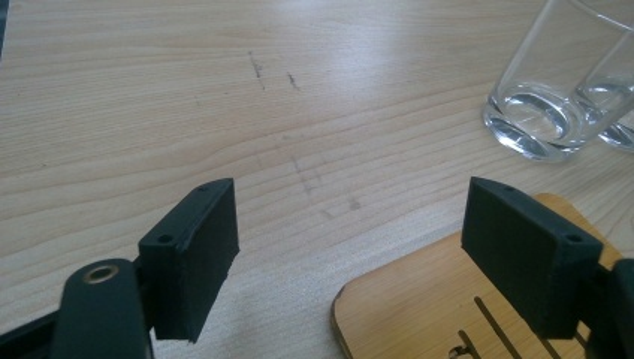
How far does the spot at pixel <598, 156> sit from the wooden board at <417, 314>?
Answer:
It comes to 7.2in.
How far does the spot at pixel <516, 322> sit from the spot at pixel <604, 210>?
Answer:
It comes to 4.4in.
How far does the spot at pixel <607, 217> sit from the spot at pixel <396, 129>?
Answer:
It comes to 5.1in.
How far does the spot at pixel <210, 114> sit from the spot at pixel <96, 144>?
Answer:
It comes to 2.4in.
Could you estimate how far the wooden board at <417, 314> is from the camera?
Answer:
Its depth is about 5.1in.
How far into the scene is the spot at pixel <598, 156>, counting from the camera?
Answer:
Depth: 8.4in.
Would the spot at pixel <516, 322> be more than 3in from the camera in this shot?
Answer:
Yes
